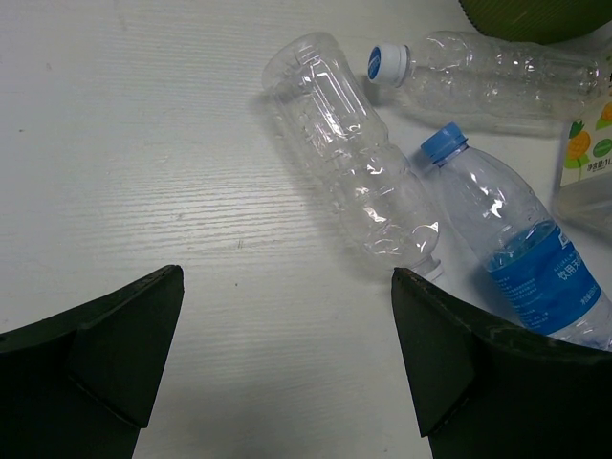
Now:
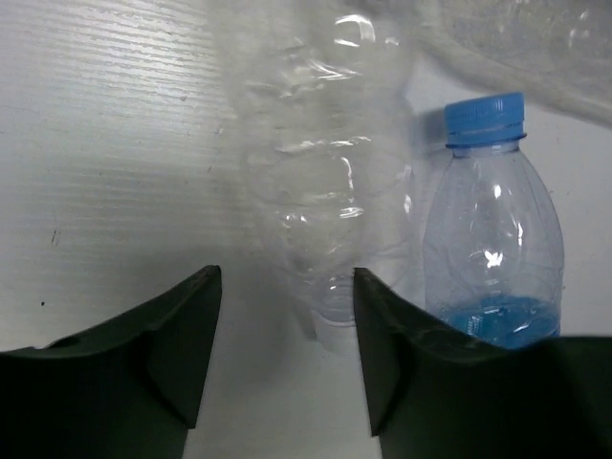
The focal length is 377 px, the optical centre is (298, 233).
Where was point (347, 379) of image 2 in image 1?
hidden
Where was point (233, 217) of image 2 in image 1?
[330, 220]
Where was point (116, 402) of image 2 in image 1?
on the gripper
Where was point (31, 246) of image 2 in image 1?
[228, 251]
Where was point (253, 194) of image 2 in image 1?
[338, 205]
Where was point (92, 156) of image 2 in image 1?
[253, 198]
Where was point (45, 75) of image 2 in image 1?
[229, 163]
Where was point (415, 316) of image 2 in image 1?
on the gripper
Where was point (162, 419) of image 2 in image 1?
on the gripper
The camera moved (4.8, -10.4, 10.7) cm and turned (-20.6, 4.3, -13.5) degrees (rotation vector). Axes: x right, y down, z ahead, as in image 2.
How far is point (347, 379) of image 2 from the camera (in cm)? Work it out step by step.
Same point in image 1: hidden, so can't triangulate
Estimated depth ~ 21.7 cm
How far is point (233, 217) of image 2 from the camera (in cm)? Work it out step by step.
Same point in image 1: (330, 220)
Lens distortion: small
With the camera's turn undone = (330, 220) rotated by (20.6, -4.3, 13.5) degrees = (322, 83)
Parallax in y = 83 - 217 = -134 px
Pixels from centre = 83 - 233 = -150 px
Depth = (focal length * move down - pixels from centre * move ahead) / parallax = (377 * (-10.4) - (-150) * 10.7) / (-134) = (-3920.8 - (-1605)) / (-134) = -2315.8 / (-134) = 17.3 cm
